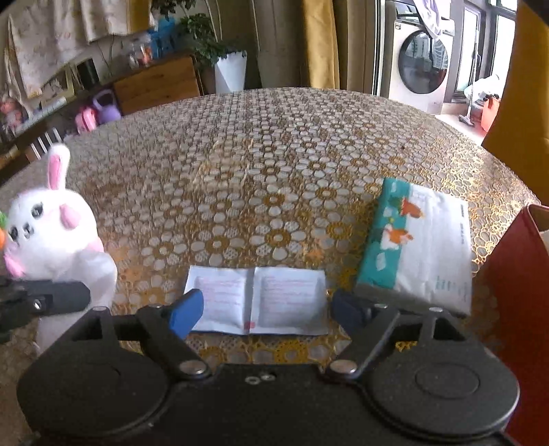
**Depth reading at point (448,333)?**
0.066 m

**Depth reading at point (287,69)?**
1.309 m

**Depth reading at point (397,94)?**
1.301 m

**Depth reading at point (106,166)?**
0.324 m

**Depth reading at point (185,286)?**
0.181 m

